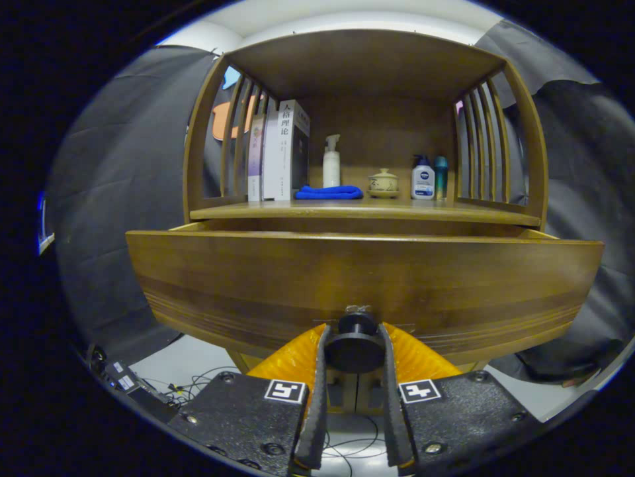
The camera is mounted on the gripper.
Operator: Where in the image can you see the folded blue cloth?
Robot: [329, 192]
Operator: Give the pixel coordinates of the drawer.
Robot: [362, 278]
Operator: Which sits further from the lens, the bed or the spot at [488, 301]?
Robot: Can't see any bed
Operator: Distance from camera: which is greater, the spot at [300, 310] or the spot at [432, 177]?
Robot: The spot at [432, 177]
